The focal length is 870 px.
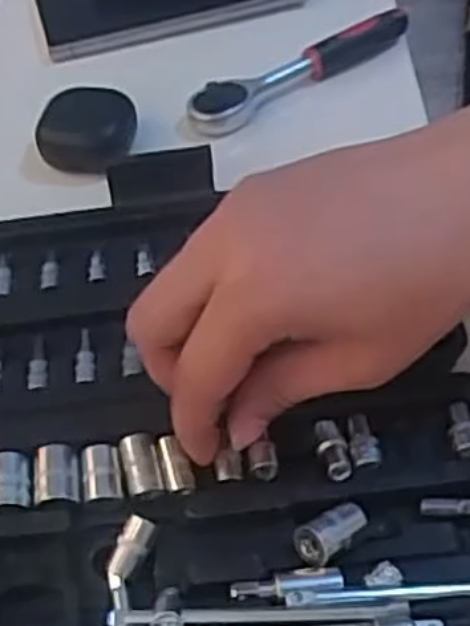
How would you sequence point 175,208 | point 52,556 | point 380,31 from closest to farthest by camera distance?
point 52,556, point 175,208, point 380,31

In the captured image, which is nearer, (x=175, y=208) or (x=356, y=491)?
(x=356, y=491)

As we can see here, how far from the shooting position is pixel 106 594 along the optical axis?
29.4cm

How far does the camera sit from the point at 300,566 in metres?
0.297

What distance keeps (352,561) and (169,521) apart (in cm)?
6.8

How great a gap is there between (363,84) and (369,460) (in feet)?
0.893

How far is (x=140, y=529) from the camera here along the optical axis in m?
0.299

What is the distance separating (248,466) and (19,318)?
0.129 m

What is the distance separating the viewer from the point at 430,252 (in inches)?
10.52

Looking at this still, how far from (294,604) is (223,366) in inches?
3.19

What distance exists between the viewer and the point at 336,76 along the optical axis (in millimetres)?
509

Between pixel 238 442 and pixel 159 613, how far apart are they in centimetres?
7.1

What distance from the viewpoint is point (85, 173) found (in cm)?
45.7

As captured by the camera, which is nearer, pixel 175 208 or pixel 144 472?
pixel 144 472

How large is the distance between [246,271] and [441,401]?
0.114 metres

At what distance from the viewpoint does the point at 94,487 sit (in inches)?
12.30

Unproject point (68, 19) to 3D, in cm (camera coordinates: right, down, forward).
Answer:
(-10.3, -18.0, 55.1)

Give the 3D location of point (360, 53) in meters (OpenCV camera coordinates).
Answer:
(0.069, -0.144, 0.512)

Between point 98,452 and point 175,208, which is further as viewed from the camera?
point 175,208

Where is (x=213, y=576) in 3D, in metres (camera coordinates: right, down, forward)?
(-0.007, 0.090, 0.290)

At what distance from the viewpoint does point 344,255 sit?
0.868 feet

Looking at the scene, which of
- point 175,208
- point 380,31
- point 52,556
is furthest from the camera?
point 380,31

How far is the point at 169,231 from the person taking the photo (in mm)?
422
